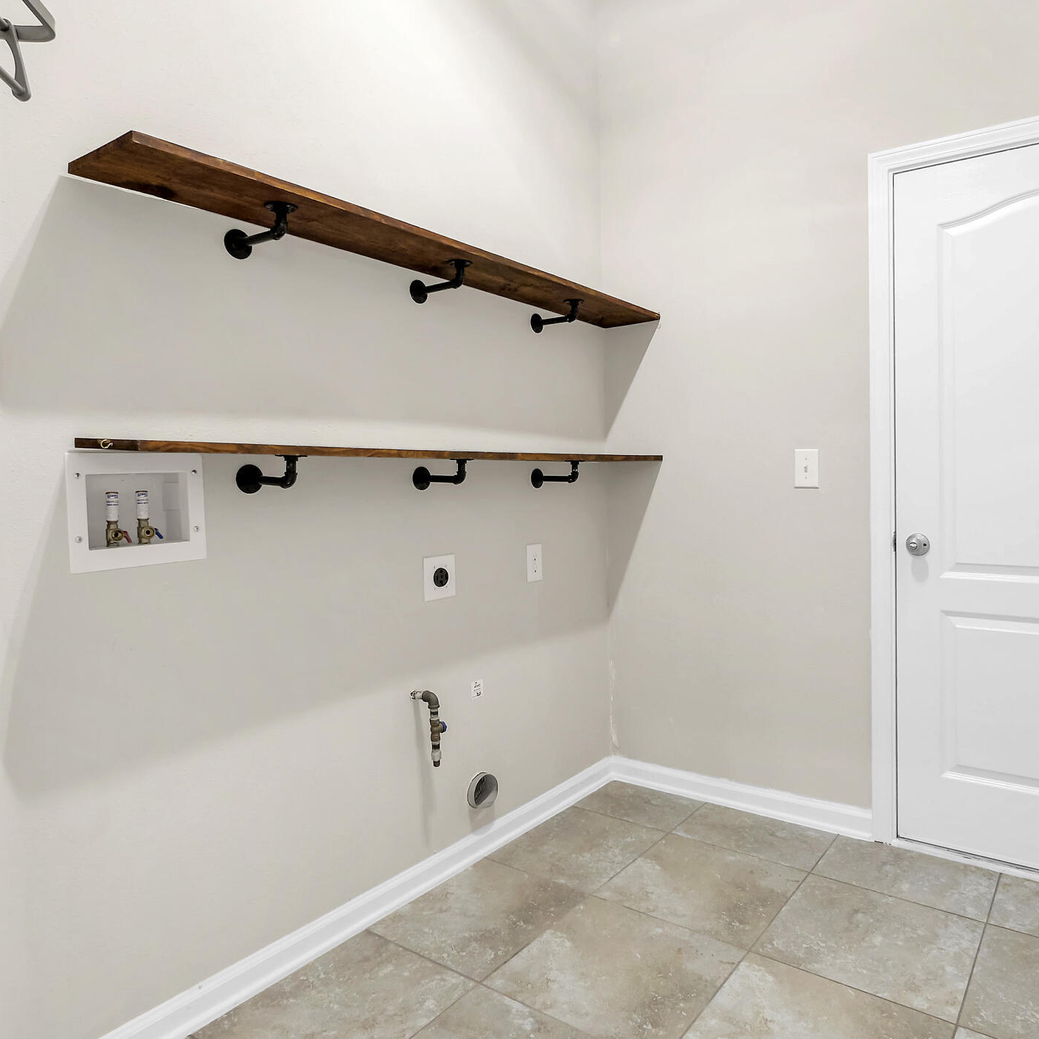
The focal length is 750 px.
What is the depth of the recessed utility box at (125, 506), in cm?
151.6
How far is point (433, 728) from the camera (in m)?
2.022
